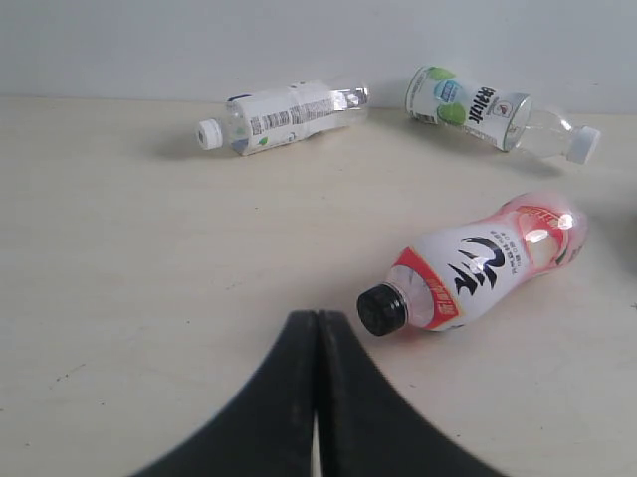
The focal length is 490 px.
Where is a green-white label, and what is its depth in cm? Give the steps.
Location: (494, 114)
Endpoints: (409, 87), (524, 125)
Apparent size = √((524 − 409)² + (125 − 87)²) = 121 px
Actual size ≈ 14.7 cm
Distance = focal length × actual size / apparent size = 490 × 14.7 / 121 = 59.5 cm
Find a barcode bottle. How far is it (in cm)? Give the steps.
Location: (264, 119)
Endpoints: (276, 88), (289, 142)
Apparent size = √((289 − 276)² + (142 − 88)²) = 56 px
Actual size ≈ 6.1 cm
Distance = focal length × actual size / apparent size = 490 × 6.1 / 56 = 53.4 cm
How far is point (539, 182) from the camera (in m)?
0.549
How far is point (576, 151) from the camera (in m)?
0.543
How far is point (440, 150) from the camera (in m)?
0.596
